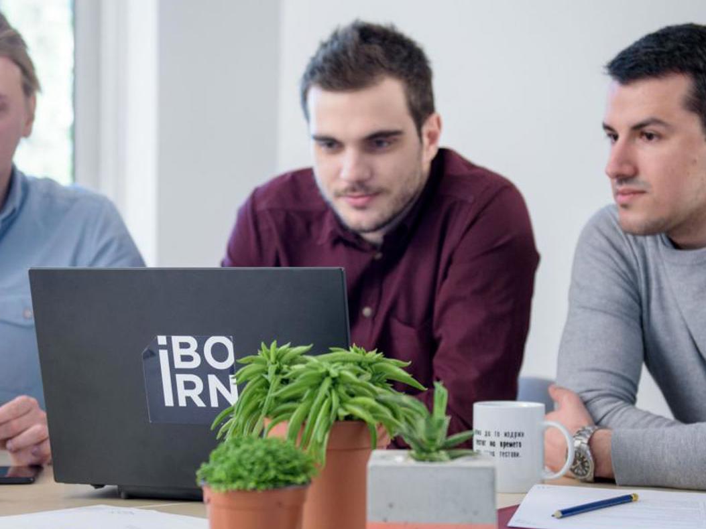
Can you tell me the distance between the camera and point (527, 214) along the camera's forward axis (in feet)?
7.15

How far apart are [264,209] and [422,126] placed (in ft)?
1.30

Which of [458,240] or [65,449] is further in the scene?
[458,240]

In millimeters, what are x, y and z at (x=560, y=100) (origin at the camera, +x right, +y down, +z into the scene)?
(554, -440, 2776)

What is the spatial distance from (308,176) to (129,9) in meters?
1.14

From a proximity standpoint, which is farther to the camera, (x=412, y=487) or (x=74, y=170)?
(x=74, y=170)

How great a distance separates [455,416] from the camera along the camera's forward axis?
1.77m

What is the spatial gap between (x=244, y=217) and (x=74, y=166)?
1091mm

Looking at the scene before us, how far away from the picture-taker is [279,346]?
1080 millimetres

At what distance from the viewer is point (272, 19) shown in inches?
128

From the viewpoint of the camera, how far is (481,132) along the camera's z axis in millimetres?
2921

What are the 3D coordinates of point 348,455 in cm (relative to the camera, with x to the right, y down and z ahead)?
(0, 16, 88)

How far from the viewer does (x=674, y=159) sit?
1.82 metres

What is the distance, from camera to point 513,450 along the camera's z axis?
1220mm

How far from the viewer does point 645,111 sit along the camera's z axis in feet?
5.93

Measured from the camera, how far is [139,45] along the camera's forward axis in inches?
122

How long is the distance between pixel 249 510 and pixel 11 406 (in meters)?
0.76

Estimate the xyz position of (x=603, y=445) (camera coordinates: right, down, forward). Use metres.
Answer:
(0.34, 0.25, 1.41)

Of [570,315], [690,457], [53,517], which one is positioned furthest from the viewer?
[570,315]

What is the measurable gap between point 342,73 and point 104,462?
46.4 inches

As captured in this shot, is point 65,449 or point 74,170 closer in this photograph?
point 65,449

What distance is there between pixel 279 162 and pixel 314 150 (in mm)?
1130

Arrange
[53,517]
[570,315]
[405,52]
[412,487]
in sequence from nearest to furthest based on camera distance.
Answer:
[412,487] < [53,517] < [570,315] < [405,52]
